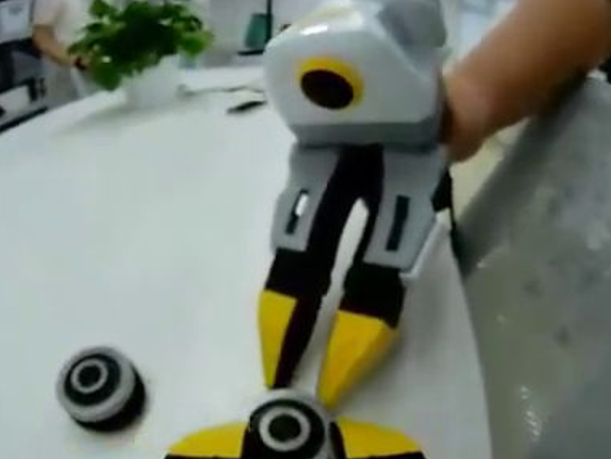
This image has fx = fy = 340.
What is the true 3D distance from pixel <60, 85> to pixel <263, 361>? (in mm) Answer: 2529 mm.
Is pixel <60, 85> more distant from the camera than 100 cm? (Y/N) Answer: Y.
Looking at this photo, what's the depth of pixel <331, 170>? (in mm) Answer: 173 mm.
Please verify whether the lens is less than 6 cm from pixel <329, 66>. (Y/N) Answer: N.
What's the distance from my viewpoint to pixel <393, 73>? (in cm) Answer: 12.2 cm.
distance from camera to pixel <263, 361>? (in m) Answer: 0.149 m.
